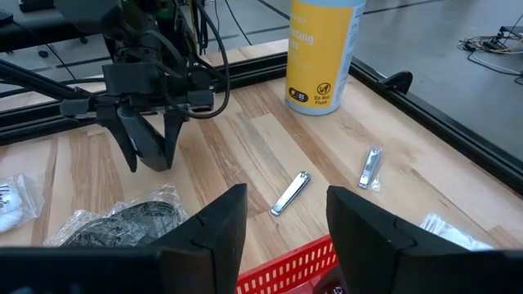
The straight-line distance between the gripper tips and the yellow wipes canister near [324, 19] is 0.337m.
